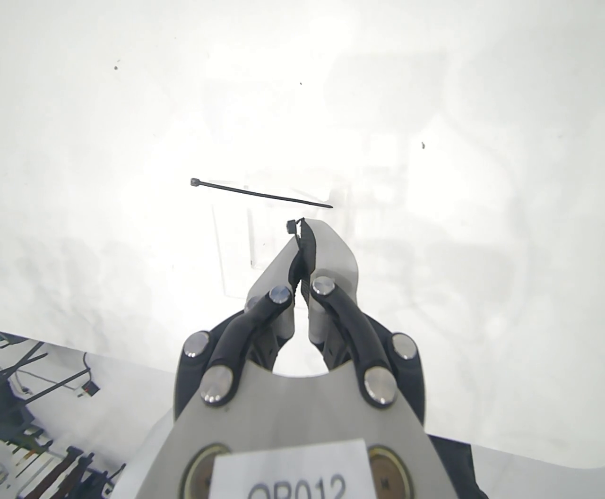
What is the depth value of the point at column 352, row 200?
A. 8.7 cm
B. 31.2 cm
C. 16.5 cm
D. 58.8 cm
C.

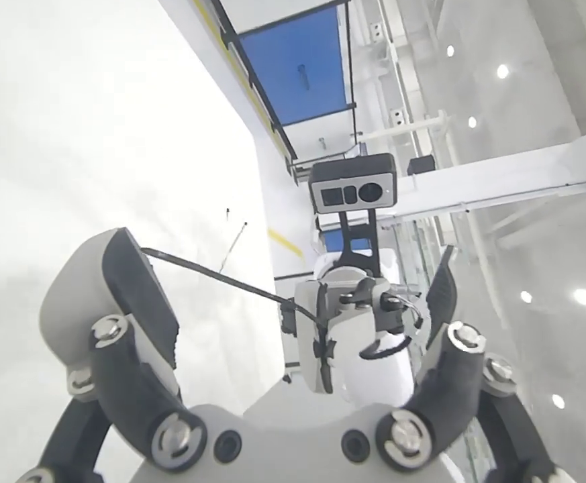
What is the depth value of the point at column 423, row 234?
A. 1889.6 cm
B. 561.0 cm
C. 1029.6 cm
B.

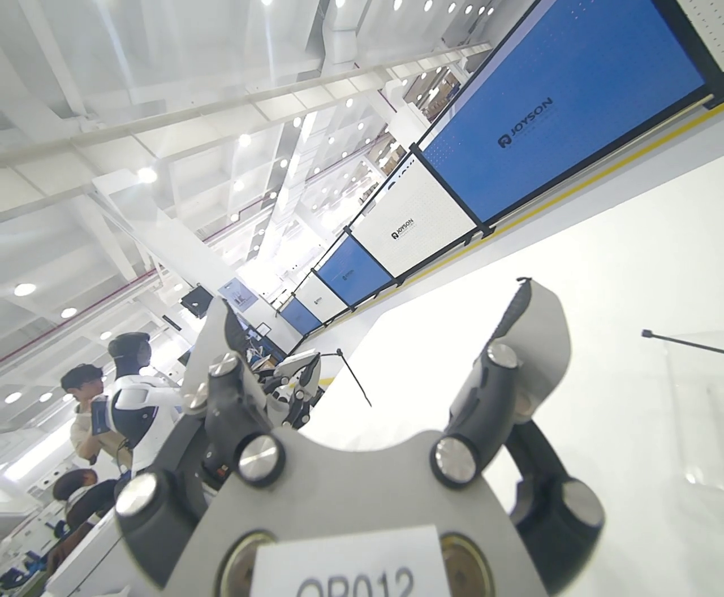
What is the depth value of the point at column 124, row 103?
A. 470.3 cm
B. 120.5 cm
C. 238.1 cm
A.

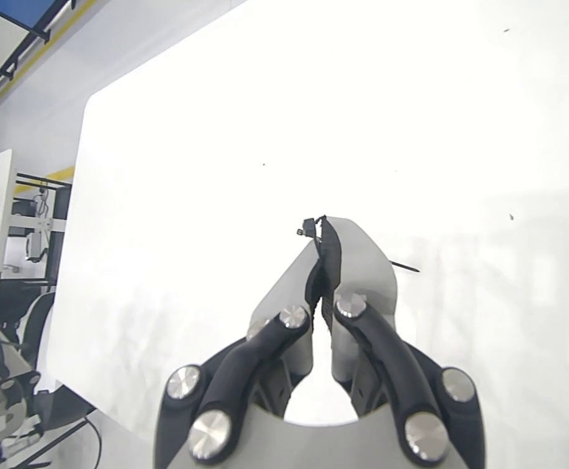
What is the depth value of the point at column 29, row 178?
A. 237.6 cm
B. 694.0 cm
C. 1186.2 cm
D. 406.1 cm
A.

